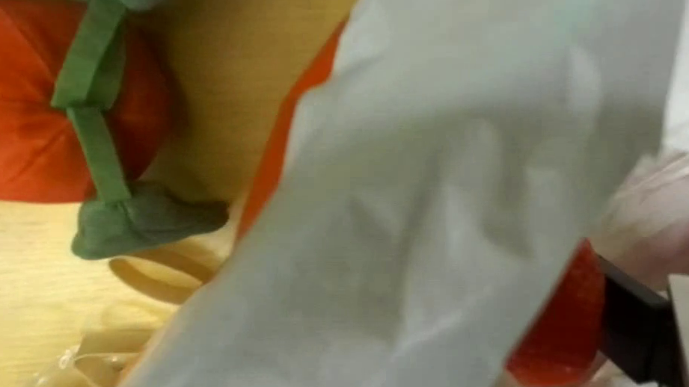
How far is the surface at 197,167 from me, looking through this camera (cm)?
approx. 27.7 cm
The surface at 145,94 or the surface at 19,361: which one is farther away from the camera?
the surface at 19,361
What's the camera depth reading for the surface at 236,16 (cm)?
approx. 24.3 cm
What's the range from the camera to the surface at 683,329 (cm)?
approx. 10.0 cm
